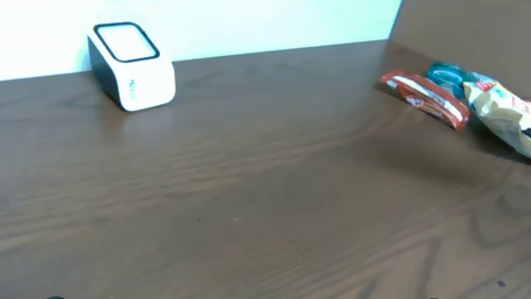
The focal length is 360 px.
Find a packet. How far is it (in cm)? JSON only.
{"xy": [425, 95], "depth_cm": 61.6}
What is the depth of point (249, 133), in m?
0.518
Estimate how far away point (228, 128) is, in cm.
52.1
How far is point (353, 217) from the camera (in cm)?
41.1
